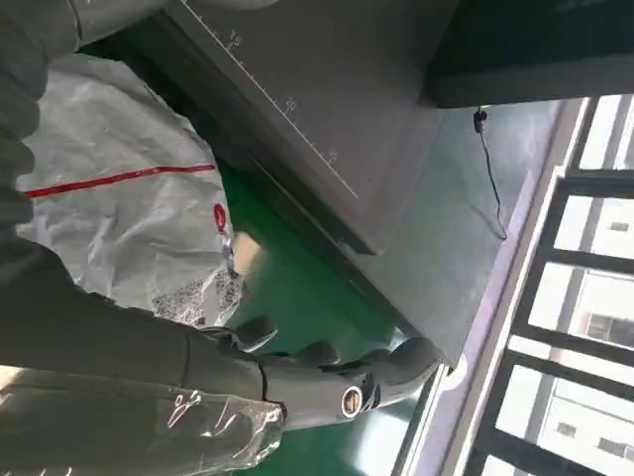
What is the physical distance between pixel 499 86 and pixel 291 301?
0.228m

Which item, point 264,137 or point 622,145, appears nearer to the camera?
point 264,137

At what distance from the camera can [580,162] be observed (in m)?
2.088

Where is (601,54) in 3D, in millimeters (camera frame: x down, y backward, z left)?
(-108, -247, -168)

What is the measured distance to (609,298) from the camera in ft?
6.501

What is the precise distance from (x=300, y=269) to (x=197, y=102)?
175 millimetres

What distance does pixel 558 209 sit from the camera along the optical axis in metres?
2.072

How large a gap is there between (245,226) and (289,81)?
12.2cm

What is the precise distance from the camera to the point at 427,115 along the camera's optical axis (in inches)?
13.05

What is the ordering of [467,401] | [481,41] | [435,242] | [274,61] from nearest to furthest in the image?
1. [274,61]
2. [481,41]
3. [435,242]
4. [467,401]

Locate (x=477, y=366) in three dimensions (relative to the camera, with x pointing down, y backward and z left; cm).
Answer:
(57.2, -188.3, -71.7)

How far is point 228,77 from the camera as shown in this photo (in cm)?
20.7

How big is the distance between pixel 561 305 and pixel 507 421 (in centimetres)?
62.1

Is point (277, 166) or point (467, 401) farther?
point (467, 401)

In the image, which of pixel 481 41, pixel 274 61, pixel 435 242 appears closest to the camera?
pixel 274 61

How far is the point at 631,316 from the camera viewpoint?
1.905m

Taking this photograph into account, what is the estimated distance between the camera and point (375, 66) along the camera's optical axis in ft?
0.915

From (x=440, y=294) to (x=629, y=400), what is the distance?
6.224 feet

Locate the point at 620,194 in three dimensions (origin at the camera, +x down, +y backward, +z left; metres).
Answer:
(-0.211, -2.042, -1.481)

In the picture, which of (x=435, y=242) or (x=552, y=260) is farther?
(x=552, y=260)

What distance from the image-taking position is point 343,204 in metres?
0.277

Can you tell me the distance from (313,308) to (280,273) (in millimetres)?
54

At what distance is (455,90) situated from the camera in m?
0.316
